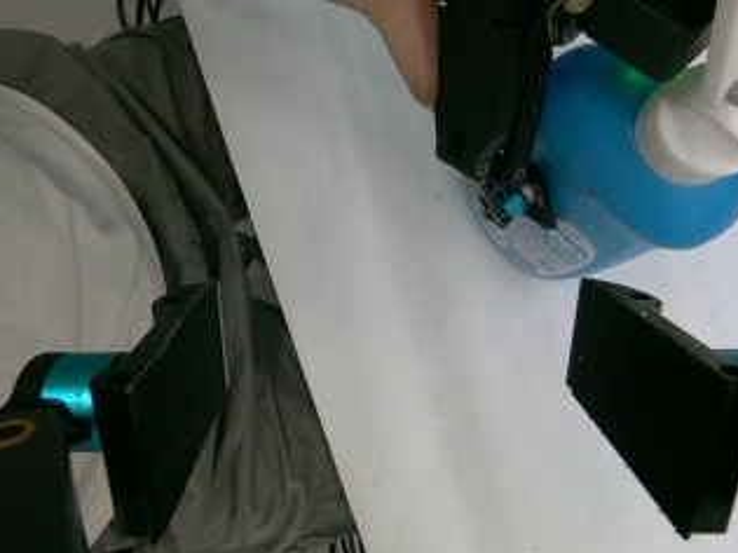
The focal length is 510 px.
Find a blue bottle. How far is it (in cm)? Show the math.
Location: (629, 214)
Edge pixels: (537, 142), (699, 245)
Span in pixels = sqrt((699 - 537)^2 + (245 - 142)^2) = 192 px
True span ≈ 6.5 cm
Depth = focal length * true span / span in pixels = 510 * 6.5 / 192 = 17.3 cm
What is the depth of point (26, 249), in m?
0.257
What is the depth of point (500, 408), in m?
0.325
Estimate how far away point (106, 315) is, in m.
0.299
